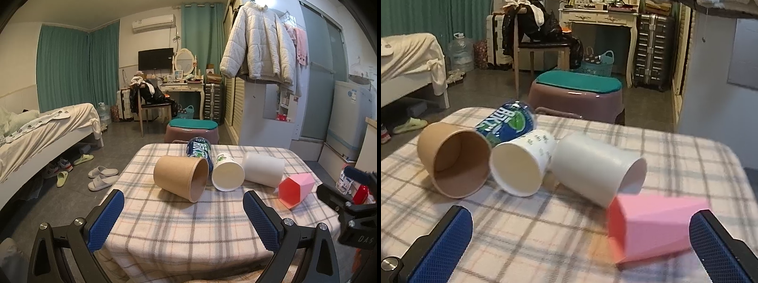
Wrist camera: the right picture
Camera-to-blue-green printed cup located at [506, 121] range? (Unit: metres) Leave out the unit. 0.364
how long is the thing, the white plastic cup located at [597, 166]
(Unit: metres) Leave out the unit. 0.115
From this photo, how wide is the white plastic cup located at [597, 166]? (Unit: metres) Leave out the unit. 0.068
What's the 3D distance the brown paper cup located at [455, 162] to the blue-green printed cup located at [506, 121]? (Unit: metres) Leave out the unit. 0.104
